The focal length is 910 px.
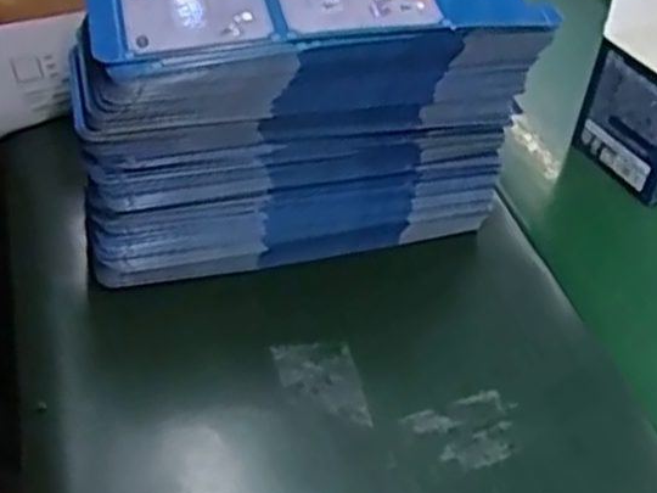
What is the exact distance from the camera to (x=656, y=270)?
0.679m

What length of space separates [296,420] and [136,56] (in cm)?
20.0

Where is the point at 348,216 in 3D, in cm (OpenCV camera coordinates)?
(1.2, -1.8, 53.8)

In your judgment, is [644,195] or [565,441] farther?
[644,195]

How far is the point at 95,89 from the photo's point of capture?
444mm

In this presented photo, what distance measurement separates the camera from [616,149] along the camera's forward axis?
62.6cm

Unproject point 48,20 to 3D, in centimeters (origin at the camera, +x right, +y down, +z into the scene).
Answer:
(-17.8, -14.3, 56.8)

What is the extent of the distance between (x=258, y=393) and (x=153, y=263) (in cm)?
9.7

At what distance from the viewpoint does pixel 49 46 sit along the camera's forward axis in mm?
578

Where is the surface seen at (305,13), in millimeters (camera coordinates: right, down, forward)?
(-12, -119, 462)

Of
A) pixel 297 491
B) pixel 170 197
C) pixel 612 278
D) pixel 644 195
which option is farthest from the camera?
pixel 612 278

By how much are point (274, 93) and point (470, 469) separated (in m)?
0.212

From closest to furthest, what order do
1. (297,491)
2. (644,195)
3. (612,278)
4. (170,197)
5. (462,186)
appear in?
(297,491) → (170,197) → (462,186) → (644,195) → (612,278)

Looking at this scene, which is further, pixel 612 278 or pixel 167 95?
pixel 612 278

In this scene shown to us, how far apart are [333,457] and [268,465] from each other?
0.107 feet

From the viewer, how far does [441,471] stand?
1.498ft

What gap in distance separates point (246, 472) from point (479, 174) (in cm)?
22.4

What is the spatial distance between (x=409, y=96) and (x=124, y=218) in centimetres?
16.8

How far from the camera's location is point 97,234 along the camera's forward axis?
501 mm

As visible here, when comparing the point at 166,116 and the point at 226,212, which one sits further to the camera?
the point at 226,212

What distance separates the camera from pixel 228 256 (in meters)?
0.528

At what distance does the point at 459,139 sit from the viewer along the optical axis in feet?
1.718

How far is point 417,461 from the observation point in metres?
0.461
